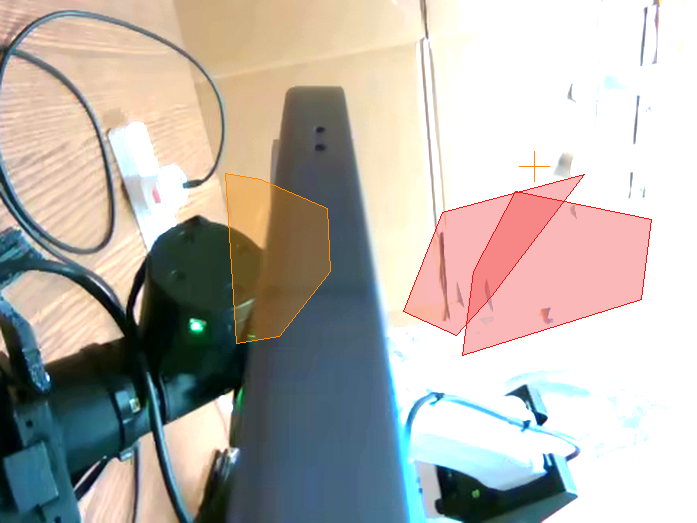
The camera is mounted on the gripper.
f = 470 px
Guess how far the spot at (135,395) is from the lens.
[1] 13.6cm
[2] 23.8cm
[2]
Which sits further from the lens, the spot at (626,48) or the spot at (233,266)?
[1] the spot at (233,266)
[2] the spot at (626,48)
[2]
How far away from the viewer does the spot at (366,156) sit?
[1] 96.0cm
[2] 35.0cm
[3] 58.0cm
[1]
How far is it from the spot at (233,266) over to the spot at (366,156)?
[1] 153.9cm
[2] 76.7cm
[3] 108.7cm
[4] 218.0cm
[2]
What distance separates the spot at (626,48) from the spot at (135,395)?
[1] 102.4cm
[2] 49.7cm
[1]
